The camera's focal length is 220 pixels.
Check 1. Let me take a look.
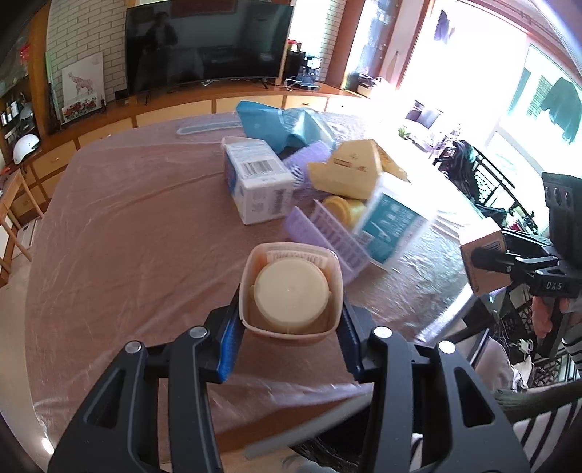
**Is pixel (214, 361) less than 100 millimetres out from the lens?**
yes

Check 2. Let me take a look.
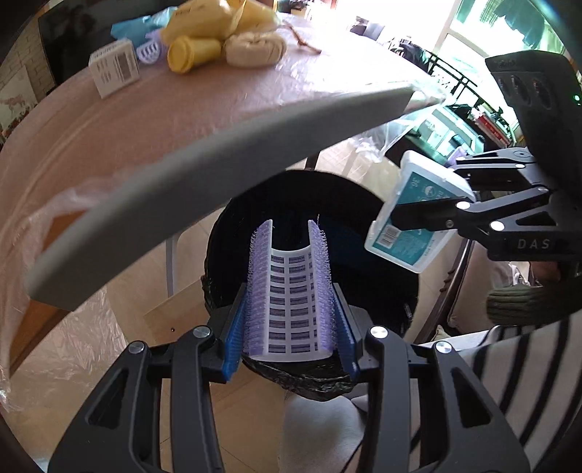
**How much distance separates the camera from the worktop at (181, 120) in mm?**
107 millimetres

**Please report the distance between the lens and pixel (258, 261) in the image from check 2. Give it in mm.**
103 millimetres

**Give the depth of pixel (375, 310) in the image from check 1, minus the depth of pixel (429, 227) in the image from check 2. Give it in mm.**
55 millimetres

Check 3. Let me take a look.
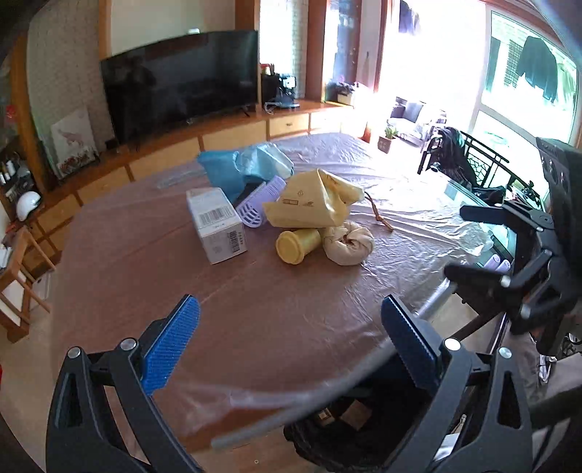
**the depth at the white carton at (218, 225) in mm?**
206 millimetres

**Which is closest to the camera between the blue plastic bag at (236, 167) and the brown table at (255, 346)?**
the brown table

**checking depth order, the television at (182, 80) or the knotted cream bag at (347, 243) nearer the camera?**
the knotted cream bag

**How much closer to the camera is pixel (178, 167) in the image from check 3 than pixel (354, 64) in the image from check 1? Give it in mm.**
1451 millimetres

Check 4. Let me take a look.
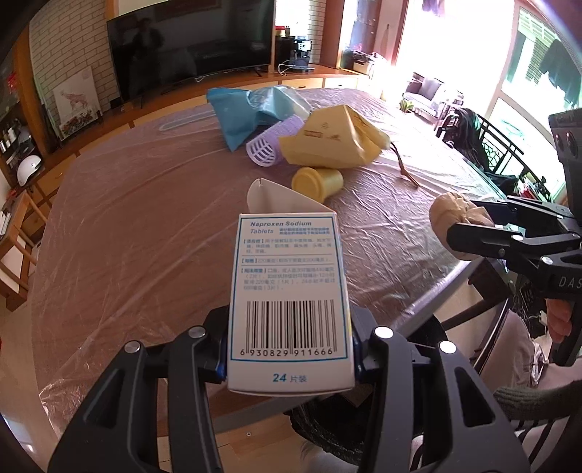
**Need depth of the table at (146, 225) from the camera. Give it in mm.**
180 millimetres

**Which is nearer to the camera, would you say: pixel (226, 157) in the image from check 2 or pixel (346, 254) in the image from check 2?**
pixel (226, 157) in the image from check 2

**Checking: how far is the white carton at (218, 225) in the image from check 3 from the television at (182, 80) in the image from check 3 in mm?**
1729 millimetres

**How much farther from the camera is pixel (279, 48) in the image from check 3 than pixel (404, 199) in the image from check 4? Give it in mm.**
1479 millimetres

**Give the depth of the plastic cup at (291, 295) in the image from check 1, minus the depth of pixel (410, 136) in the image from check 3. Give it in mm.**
-2359 millimetres

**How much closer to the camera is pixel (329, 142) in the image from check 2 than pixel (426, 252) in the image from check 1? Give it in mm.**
105 millimetres

